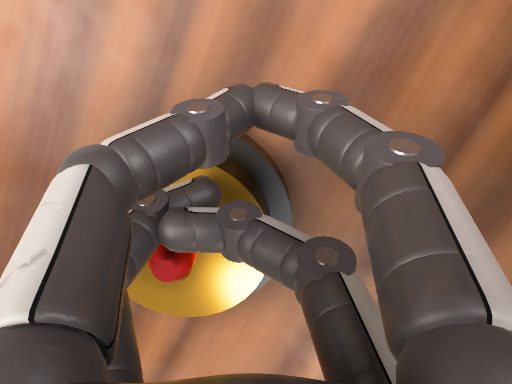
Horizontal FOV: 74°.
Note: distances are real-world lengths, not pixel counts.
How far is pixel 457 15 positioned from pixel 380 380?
15.5cm

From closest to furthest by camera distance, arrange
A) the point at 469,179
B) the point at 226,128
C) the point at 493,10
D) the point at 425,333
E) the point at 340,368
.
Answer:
the point at 425,333, the point at 340,368, the point at 226,128, the point at 493,10, the point at 469,179

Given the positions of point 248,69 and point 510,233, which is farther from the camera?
point 510,233

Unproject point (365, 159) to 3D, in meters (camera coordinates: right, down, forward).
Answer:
(0.026, -0.008, 0.081)

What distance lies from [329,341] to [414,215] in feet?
0.135

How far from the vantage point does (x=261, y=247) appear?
109mm

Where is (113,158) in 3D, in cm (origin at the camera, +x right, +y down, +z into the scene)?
(-3.4, -0.8, 8.1)

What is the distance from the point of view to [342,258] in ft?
0.333

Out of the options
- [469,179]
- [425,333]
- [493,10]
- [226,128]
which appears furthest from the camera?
[469,179]

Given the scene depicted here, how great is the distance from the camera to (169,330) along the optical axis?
229 mm

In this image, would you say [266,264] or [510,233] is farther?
[510,233]

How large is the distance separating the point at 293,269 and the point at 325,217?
0.305 feet

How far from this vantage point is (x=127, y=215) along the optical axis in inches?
2.87

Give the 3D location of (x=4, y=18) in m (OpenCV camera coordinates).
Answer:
(-0.119, -0.082, 0.162)

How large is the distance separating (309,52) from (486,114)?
91 mm

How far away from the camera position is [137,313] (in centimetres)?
22.5

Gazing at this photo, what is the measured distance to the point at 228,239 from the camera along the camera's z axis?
0.383ft

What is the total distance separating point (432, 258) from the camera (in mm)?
53

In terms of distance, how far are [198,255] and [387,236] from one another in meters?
0.113

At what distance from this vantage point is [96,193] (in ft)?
0.225

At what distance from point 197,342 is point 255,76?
0.175m

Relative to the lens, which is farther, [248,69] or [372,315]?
[248,69]

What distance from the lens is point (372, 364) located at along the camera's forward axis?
0.250 feet
